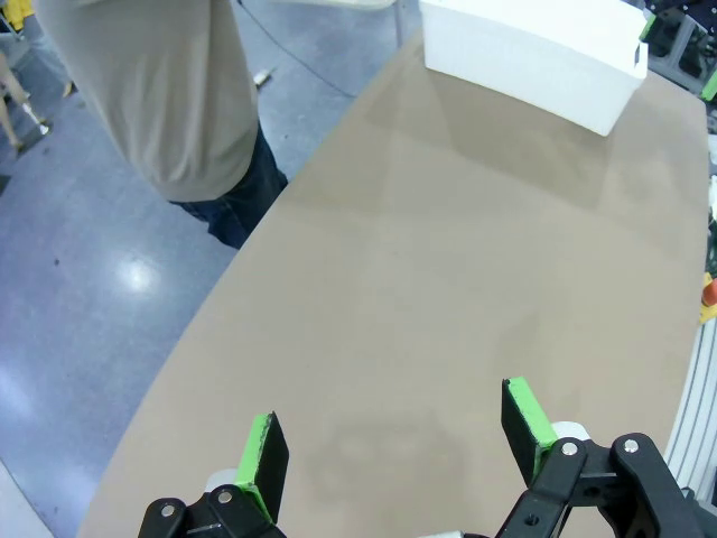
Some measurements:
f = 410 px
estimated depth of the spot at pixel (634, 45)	51 centimeters
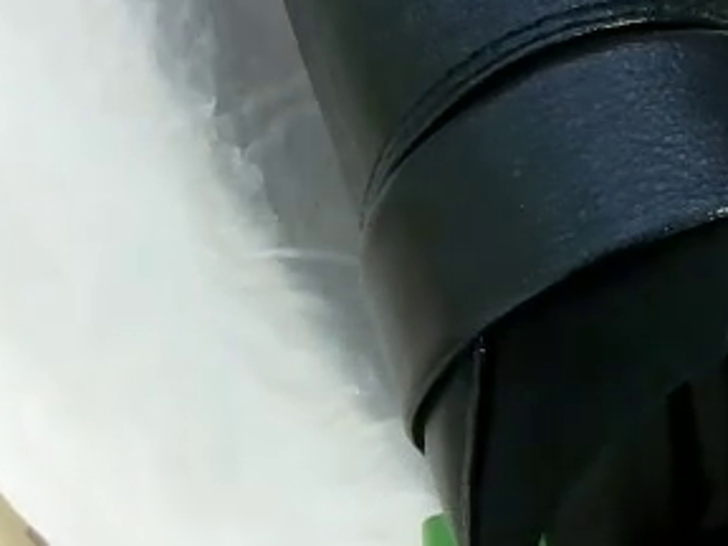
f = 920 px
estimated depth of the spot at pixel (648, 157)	9 centimeters
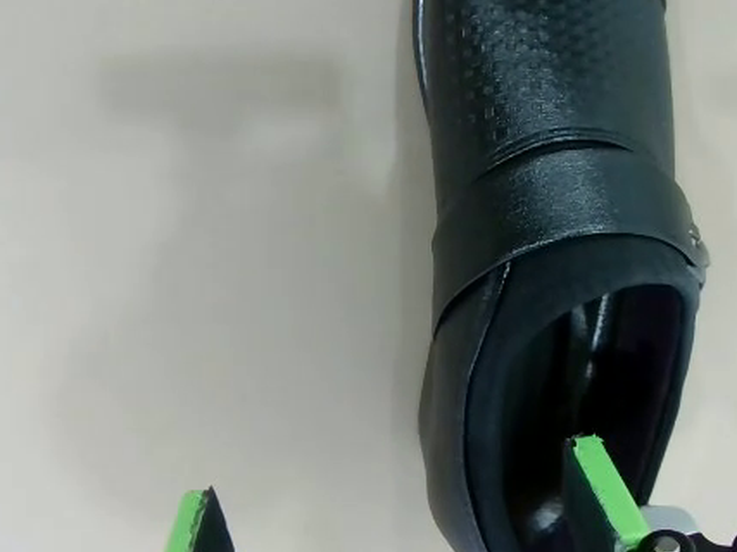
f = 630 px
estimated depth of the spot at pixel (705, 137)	23 centimeters
